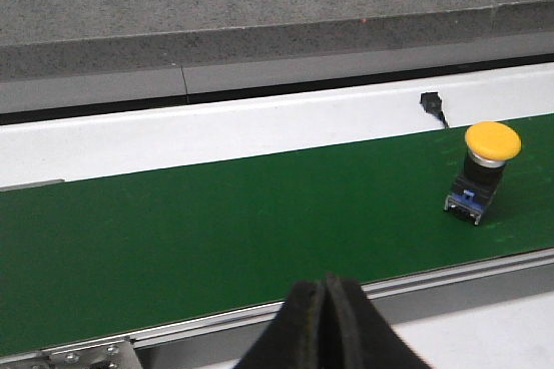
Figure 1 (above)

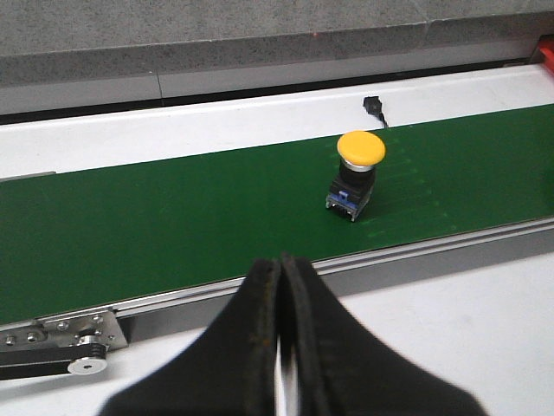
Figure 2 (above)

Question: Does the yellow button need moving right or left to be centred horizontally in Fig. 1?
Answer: left

